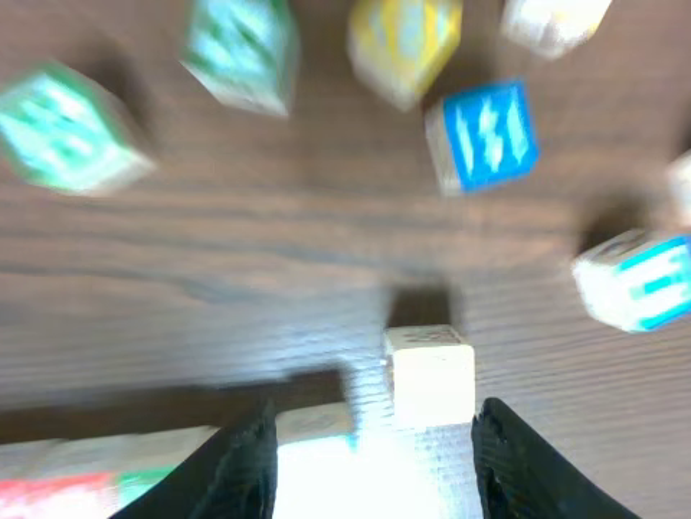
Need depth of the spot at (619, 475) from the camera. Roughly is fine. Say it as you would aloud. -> Twenty-two centimetres.
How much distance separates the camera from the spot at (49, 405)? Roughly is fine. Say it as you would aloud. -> Twenty centimetres.
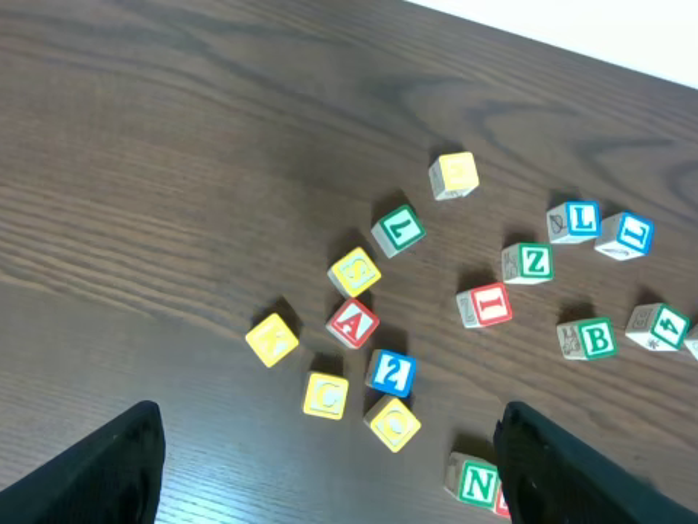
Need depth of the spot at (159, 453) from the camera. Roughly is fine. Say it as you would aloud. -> Ten centimetres.
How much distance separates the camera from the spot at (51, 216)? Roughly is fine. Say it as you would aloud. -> Thirty-eight centimetres.
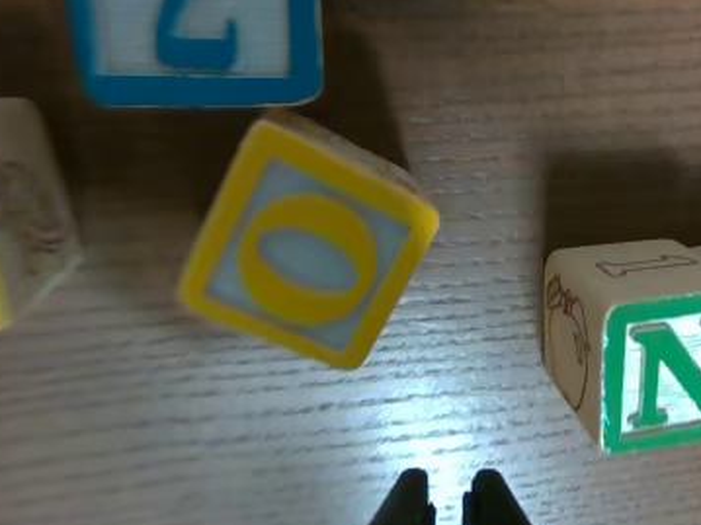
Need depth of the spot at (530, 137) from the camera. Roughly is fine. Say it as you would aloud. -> Twelve centimetres.
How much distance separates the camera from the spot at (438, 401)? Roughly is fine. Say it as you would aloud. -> Fourteen centimetres.
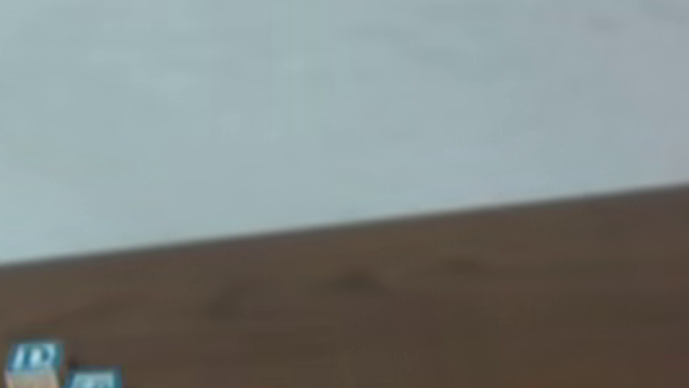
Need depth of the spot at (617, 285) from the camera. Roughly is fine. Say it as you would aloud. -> Fifty-seven centimetres.
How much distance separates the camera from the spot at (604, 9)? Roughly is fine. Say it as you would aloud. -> Sixty-three centimetres.
